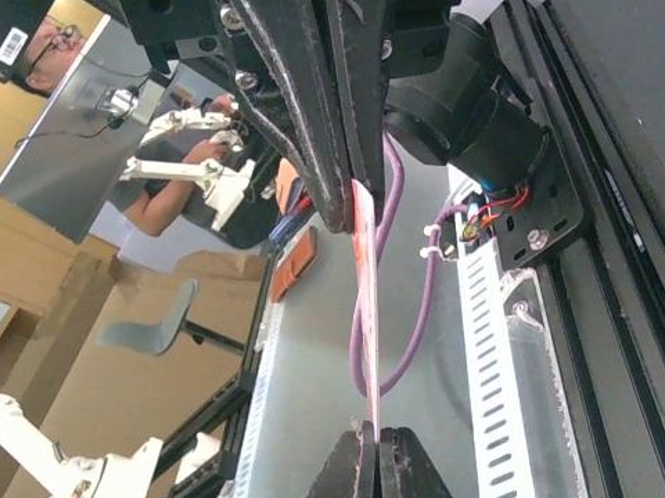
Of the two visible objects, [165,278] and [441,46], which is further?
[165,278]

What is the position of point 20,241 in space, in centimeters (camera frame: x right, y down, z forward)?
(-171.7, -4.0, 307.0)

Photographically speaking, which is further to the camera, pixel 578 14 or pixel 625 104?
pixel 578 14

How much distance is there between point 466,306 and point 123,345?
7.629 ft

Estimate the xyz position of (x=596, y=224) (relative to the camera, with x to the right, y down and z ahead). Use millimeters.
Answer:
(168, -15, 336)

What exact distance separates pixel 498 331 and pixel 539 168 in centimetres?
12.7

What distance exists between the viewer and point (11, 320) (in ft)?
9.961

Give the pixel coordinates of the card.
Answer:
(366, 307)

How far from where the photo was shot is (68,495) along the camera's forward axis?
82.0 centimetres

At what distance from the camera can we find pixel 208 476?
650 mm

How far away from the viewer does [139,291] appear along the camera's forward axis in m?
3.412

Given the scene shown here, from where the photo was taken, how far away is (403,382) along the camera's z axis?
1.420 feet

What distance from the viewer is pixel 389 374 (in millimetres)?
459

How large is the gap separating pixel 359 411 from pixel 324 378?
0.098 metres

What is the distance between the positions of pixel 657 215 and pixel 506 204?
118 millimetres

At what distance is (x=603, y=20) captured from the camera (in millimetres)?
446

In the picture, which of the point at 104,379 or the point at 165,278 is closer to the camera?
the point at 104,379

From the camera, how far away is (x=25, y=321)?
10.062 ft
